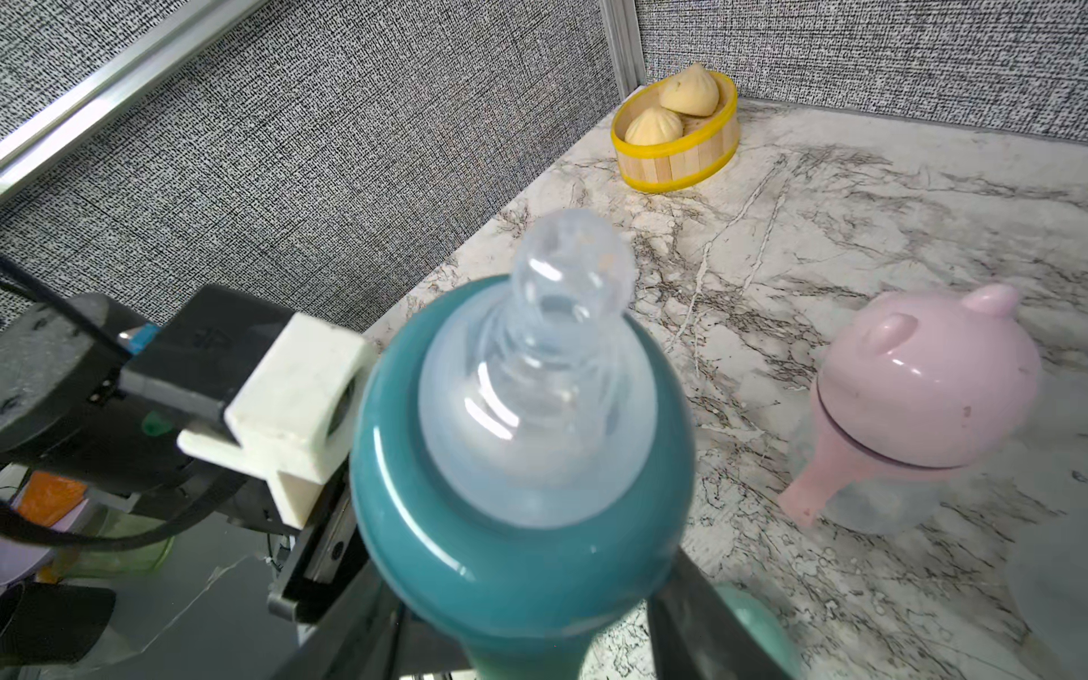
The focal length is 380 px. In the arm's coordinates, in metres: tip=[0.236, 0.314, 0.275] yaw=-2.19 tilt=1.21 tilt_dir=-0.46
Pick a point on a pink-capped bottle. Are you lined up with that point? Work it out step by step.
Pink-capped bottle: pixel (925, 400)
Going straight down, the gripper lands at: (532, 547)
Gap right in the picture ~ 0.131 m
Gap up in the picture ~ 0.055 m
Picture right, in the arm's axes = (cos(yaw), sin(yaw)) = (cos(-2.19), sin(-2.19)) = (-0.580, -0.814)
Picture up, in the arm's axes = (-sin(yaw), cos(yaw)) = (0.814, -0.580)
Move = gap right * picture right + gap up * picture up = 0.131 * (-0.580, -0.814) + 0.055 * (0.814, -0.580) = (-0.031, -0.139) m
Target = tip + move = (0.236, 0.314) + (-0.031, -0.139) = (0.205, 0.175) m
Distance to move = sqrt((-0.031)**2 + (-0.139)**2) = 0.142 m
Lined up (within 0.02 m)? 0.142 >= 0.02, so no
